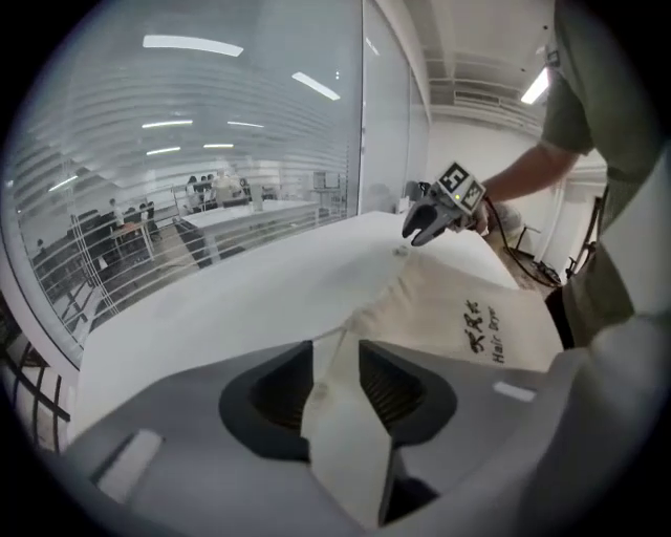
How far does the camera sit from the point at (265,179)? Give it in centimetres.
Roughly 37.5 centimetres from the viewpoint.
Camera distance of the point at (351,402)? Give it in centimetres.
Roughly 12.9 centimetres.
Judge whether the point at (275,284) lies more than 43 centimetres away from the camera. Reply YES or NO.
NO
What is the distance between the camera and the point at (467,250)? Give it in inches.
The camera is 18.1 inches from the point at (467,250).
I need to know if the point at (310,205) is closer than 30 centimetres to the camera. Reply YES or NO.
NO
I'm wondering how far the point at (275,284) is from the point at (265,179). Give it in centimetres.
Around 30.2 centimetres, point to point.
